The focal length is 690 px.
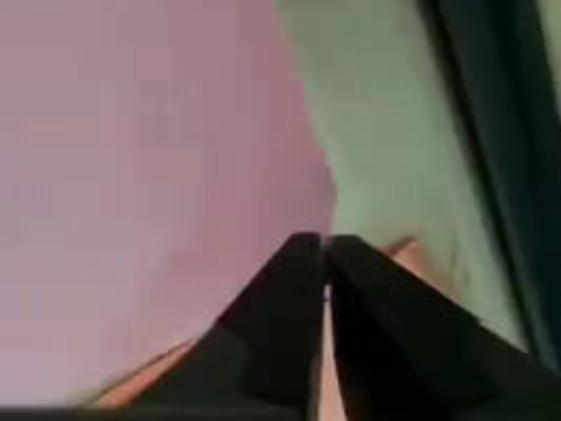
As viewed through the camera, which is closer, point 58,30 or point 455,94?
point 58,30

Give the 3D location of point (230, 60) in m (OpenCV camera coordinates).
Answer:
(-0.012, -0.036, 0.165)

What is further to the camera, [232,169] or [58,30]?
[232,169]

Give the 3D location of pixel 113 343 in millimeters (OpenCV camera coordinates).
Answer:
(-46, 36, 193)

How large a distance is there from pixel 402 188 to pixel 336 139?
2.6cm

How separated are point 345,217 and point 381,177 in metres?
0.02

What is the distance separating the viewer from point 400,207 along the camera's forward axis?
0.20m

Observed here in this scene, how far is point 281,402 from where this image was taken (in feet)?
0.20

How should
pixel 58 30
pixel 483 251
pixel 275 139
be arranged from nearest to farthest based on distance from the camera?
pixel 58 30 → pixel 275 139 → pixel 483 251

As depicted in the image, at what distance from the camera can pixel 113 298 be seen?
0.611 ft

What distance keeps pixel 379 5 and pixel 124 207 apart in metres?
0.08

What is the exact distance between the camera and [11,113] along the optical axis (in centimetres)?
15.6

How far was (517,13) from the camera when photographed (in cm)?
17.5

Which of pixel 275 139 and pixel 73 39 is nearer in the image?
pixel 73 39

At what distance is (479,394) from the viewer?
6.2cm

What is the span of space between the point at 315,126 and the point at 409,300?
10.5cm

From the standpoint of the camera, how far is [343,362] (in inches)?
3.83

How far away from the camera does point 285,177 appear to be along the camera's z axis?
0.19 m

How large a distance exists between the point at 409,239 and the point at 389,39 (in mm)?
61

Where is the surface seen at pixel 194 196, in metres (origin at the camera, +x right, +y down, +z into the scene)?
(-0.022, -0.004, 0.180)

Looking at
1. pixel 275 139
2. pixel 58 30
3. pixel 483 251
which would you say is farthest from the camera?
pixel 483 251

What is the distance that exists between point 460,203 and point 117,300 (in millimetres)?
100

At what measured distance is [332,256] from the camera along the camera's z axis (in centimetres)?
9.7
